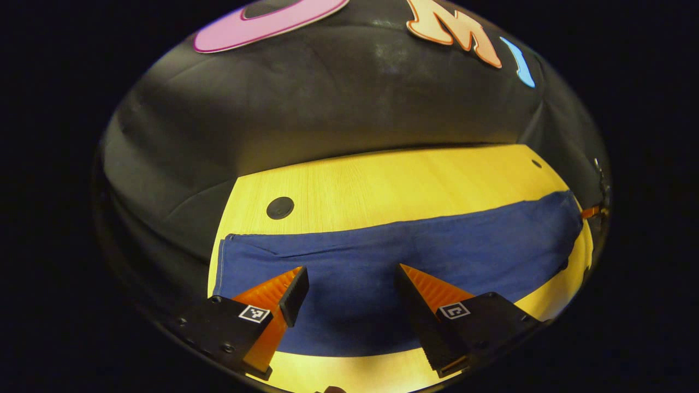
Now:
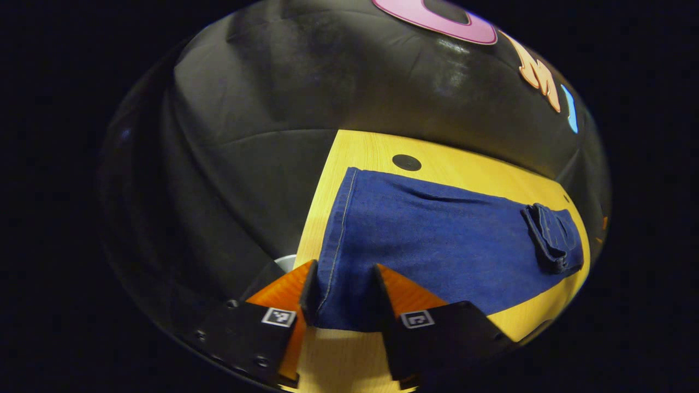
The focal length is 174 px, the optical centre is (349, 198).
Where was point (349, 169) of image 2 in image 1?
[224, 239]
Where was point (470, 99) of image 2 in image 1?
[333, 100]
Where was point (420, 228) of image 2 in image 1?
hidden
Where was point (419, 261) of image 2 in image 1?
hidden
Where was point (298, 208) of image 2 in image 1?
hidden
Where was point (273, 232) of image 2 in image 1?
hidden
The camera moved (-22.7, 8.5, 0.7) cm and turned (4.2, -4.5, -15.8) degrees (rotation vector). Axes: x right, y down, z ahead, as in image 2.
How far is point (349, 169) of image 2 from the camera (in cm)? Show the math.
In image 1: (224, 239)
Lens distortion: too large to triangulate
Depth by eye ≈ 25.7 cm
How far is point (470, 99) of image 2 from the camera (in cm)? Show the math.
In image 1: (333, 100)
Lens distortion: too large to triangulate
Depth by eye ≈ 25.7 cm
